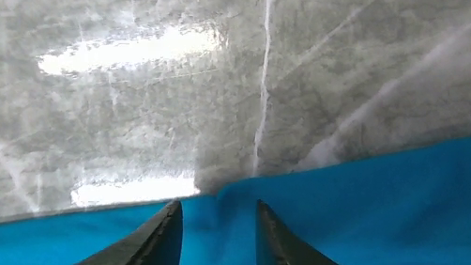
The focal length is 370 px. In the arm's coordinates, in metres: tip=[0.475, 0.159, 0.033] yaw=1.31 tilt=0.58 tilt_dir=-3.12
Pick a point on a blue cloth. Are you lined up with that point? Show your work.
Blue cloth: at (439, 209)
Where the gripper would land: (224, 198)
Error right in the image ≈ 0.086 m
Error up in the image ≈ 0.003 m
Image right, in the arm's axes = (cos(yaw), sin(yaw)) = (cos(1.31), sin(1.31)) = (0.258, 0.966)
Image up, in the arm's axes = (-sin(yaw), cos(yaw)) = (-0.966, 0.258)
Move = error right * image right + error up * image up = 0.086 * (0.258, 0.966) + 0.003 * (-0.966, 0.258) = (0.019, 0.084) m
Target = tip + move = (0.475, 0.159) + (0.019, 0.084) = (0.494, 0.243) m
Length of the move = sqrt(0.019^2 + 0.084^2) = 0.086 m
Lined up (within 0.02 m)? 0.086 >= 0.02, so no
